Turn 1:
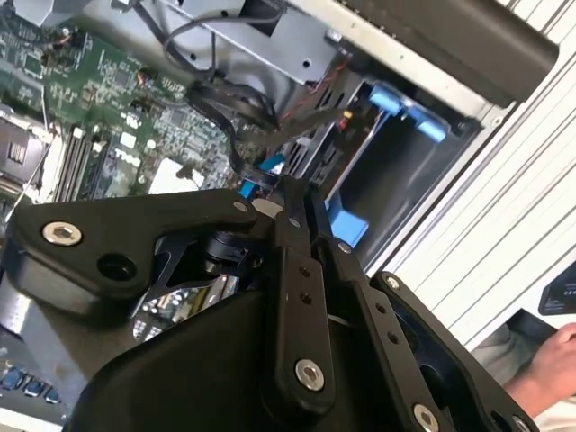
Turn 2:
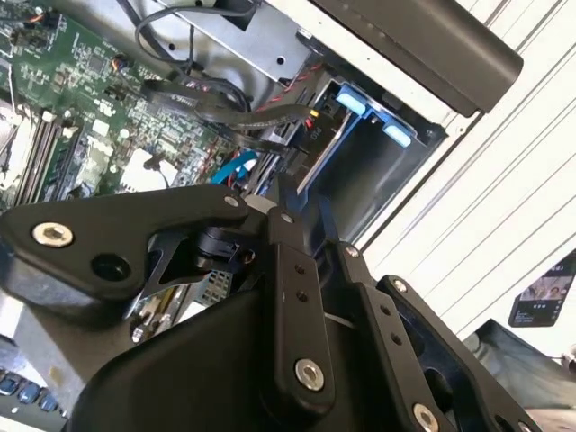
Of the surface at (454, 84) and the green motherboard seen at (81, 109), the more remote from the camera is the green motherboard seen at (81, 109).
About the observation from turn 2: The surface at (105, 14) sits 30.9 centimeters from the camera.
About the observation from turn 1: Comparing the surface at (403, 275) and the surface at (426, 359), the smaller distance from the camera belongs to the surface at (426, 359).
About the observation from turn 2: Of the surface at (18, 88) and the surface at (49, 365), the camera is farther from the surface at (18, 88).
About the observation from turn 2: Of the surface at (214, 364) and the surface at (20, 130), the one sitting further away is the surface at (20, 130).
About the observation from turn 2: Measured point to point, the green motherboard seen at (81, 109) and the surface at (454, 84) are 32.3 centimeters apart.
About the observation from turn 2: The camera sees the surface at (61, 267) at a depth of 6.5 centimeters.
